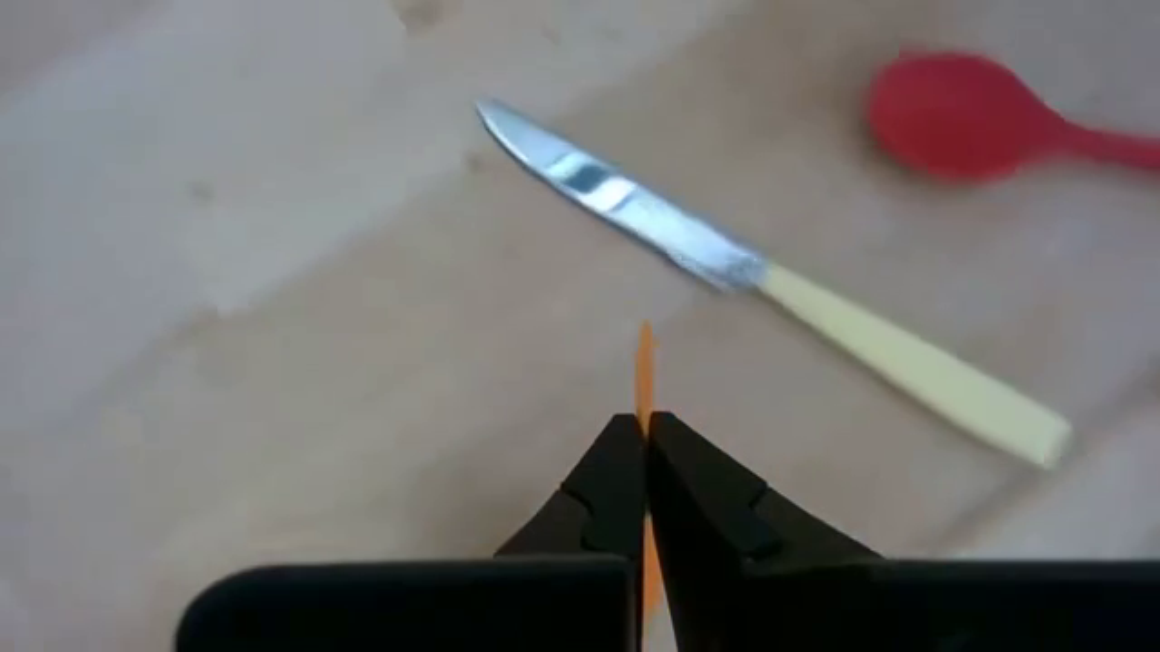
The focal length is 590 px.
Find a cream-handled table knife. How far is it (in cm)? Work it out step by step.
Pixel: (985, 406)
Opposite edges: (492, 133), (1062, 450)
Size in pixels = √((1062 - 492)² + (450 - 133)²) = 652 px
True size ≈ 23.2 cm
Distance from the camera = focal length · true size / size in pixels = 590 · 23.2 / 652 = 21.0 cm
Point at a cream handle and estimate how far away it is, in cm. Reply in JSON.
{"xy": [952, 388], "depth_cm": 19.6}
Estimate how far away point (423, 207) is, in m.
0.189
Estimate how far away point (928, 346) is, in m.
0.203
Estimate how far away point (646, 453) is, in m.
0.088
